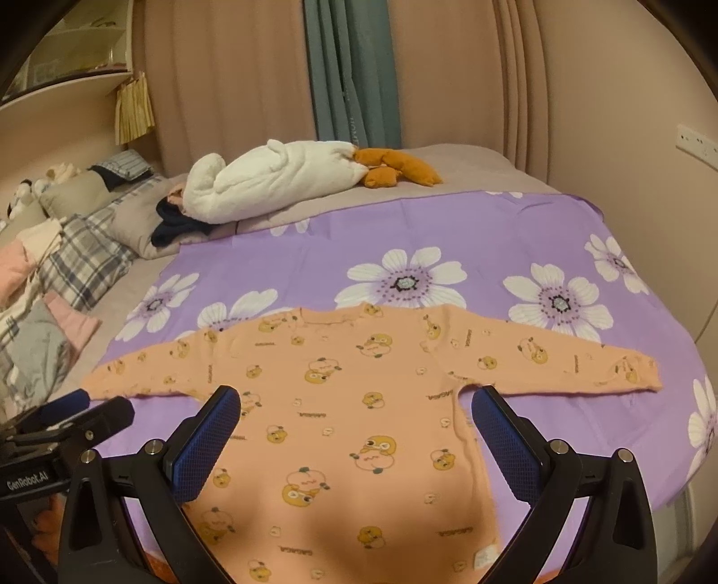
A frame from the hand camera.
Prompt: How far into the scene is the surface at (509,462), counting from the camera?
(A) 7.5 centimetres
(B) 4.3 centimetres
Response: (A) 7.5 centimetres

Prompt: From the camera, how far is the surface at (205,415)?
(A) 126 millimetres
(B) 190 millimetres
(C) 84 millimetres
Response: (C) 84 millimetres

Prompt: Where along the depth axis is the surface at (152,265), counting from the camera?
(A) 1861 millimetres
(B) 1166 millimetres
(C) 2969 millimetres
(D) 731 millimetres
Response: (D) 731 millimetres

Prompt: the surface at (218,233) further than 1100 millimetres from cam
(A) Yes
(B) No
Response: (B) No

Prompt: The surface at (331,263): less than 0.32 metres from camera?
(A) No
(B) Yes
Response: (A) No

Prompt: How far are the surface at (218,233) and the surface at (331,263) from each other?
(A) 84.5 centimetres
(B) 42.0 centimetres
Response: (B) 42.0 centimetres

